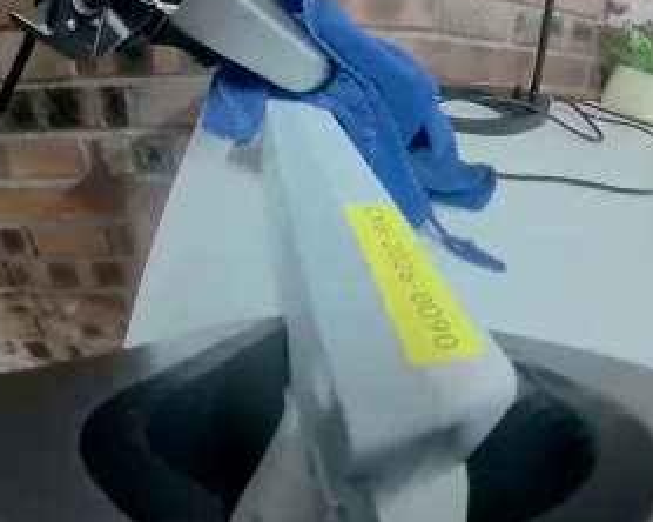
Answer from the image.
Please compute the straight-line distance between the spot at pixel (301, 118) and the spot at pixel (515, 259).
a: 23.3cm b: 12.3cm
b: 12.3cm
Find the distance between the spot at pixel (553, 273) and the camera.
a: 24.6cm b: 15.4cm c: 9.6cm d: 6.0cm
b: 15.4cm
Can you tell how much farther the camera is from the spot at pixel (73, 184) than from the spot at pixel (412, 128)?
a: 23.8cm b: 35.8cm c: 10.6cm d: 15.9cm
a: 23.8cm
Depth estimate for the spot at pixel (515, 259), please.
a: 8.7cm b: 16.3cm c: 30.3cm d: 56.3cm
b: 16.3cm
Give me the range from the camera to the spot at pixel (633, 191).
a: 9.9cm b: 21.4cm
b: 21.4cm
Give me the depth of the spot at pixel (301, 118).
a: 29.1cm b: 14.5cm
b: 14.5cm
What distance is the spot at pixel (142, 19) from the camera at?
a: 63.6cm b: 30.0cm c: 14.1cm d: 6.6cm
c: 14.1cm
